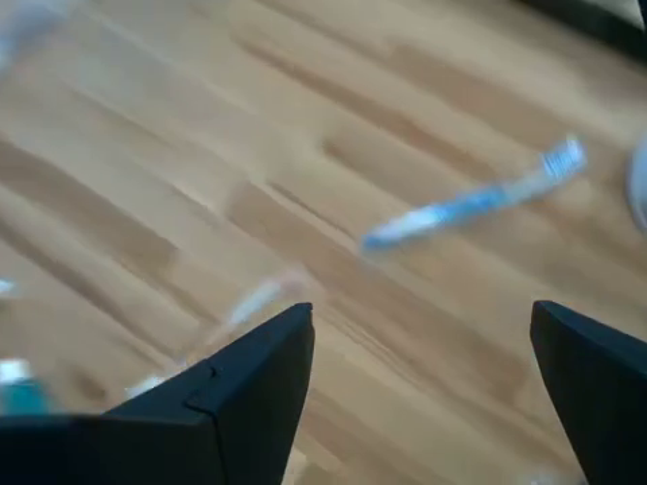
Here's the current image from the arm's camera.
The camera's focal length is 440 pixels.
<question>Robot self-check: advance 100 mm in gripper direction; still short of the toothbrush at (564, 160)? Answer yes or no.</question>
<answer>yes</answer>
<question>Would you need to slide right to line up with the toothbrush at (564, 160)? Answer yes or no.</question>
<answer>yes</answer>
